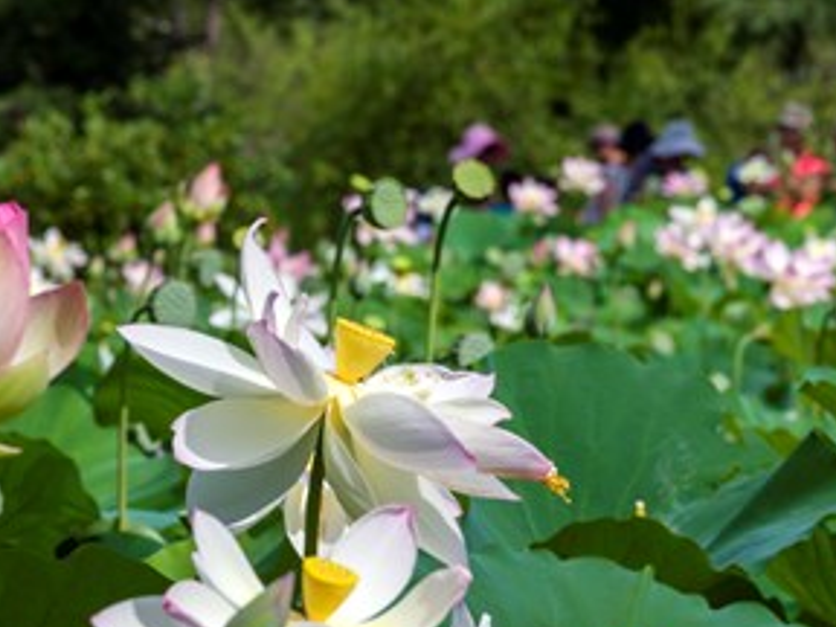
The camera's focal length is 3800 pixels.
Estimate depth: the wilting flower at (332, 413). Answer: 2.26 metres.
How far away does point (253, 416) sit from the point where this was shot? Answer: 2.27 metres.
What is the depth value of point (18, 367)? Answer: 2.04 metres.
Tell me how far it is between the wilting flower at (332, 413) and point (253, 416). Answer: 0.05 metres.
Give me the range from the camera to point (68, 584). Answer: 2.46 metres.
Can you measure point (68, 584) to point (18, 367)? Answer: 0.44 metres.
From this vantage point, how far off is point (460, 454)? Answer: 2.20 metres.
